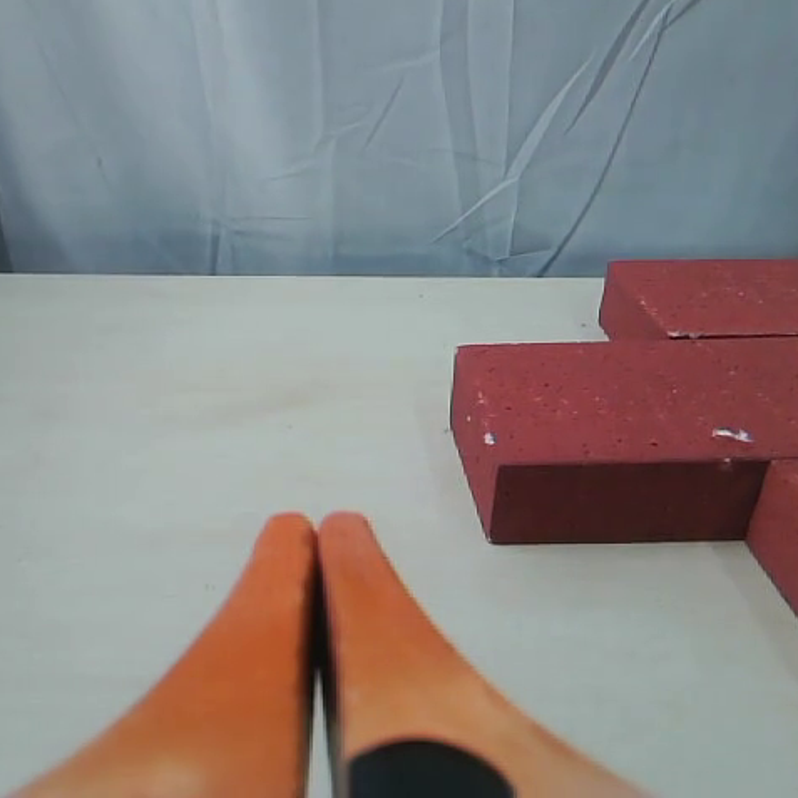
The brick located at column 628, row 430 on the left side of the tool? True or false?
False.
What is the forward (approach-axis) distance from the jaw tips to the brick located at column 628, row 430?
Around 26.6 cm.
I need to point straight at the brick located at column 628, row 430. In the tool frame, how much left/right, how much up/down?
Right by 15.5 cm, down by 10.3 cm.
